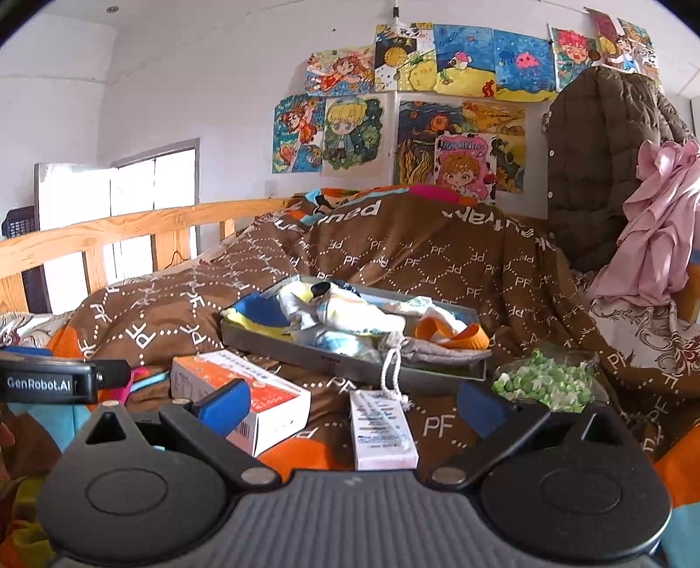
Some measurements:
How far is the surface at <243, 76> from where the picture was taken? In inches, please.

About 50 inches.

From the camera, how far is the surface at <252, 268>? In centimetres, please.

60 centimetres or so.

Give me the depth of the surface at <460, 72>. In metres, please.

Its depth is about 1.01 metres.

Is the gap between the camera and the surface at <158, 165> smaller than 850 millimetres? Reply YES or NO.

NO.

